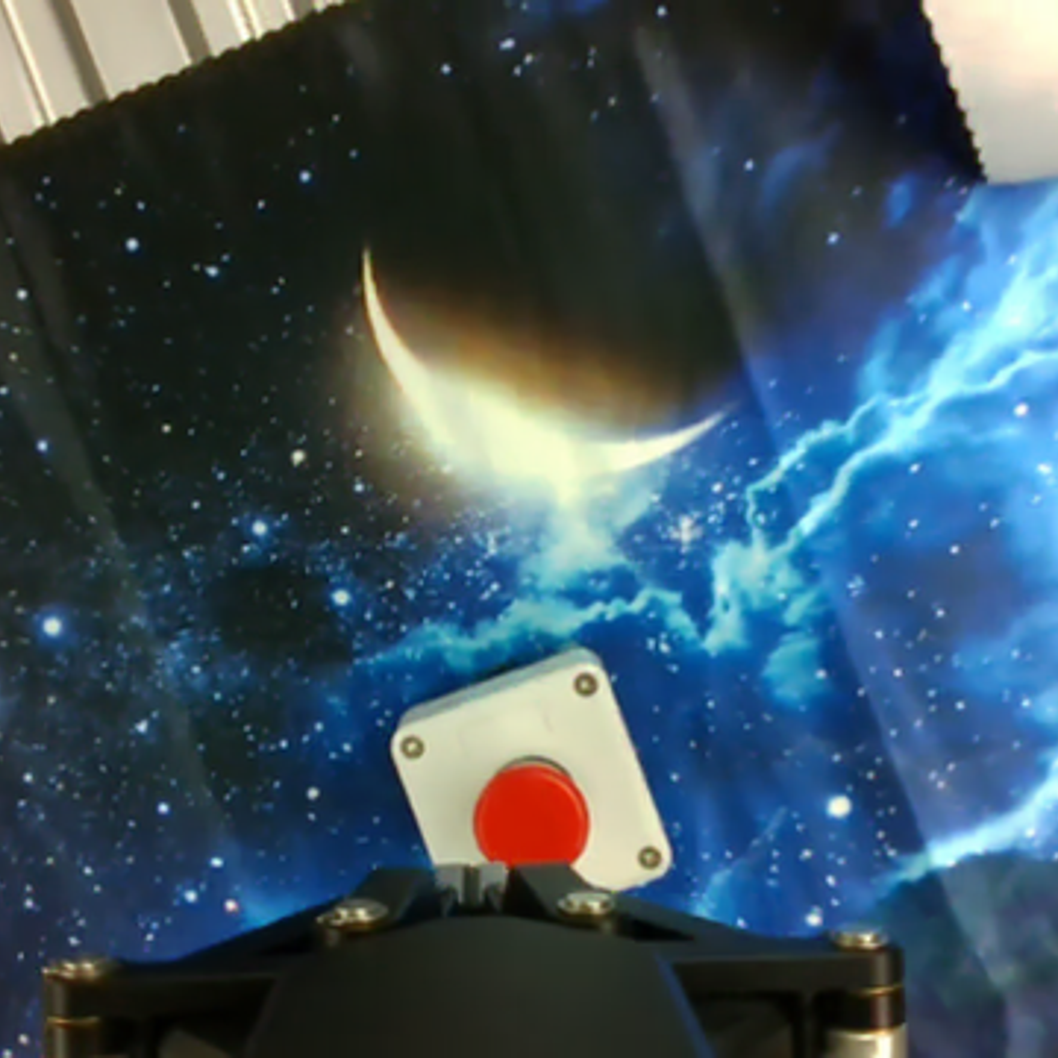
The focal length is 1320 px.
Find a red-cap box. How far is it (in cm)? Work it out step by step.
Position in the image: (530, 771)
Opposite edges: (424, 834), (636, 755)
Size in the image = √((636 − 424)² + (834 − 755)²) = 226 px
Physical size ≈ 7.1 cm
Distance = focal length × physical size ÷ size in the image = 1320 × 7.1 ÷ 226 = 41.5 cm
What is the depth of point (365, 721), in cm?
48.1
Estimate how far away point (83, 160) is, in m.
0.471
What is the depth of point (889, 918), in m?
0.482
